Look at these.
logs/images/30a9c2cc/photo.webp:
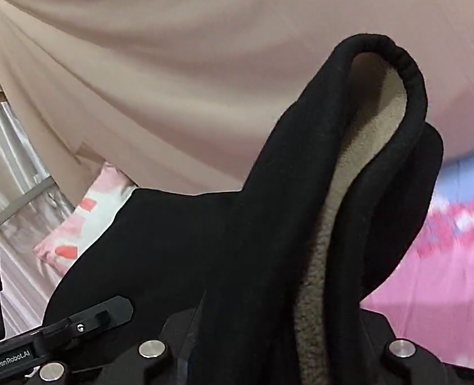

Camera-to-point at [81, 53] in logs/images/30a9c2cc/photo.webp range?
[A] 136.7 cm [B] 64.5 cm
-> B
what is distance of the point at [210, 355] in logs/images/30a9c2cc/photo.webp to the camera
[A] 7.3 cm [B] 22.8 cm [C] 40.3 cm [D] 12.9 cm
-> A
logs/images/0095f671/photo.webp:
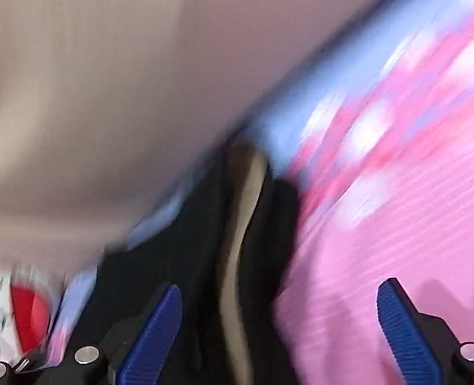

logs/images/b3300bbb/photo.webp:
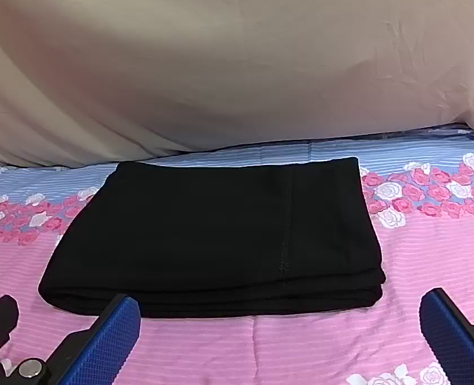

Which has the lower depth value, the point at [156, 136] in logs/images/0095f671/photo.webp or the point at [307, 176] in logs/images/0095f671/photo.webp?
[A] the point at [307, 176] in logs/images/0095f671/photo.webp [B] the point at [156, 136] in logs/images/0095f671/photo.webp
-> A
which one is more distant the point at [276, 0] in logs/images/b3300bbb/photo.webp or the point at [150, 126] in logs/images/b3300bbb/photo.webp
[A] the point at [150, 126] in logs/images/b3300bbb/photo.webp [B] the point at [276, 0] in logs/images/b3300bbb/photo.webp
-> A
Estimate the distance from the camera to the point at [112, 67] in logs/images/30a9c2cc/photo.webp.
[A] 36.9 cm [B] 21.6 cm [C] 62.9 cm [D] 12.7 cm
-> C
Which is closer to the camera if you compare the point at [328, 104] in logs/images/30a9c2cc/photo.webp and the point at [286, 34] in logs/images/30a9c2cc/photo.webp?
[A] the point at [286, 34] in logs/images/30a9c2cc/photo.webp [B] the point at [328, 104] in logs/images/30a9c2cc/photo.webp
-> B
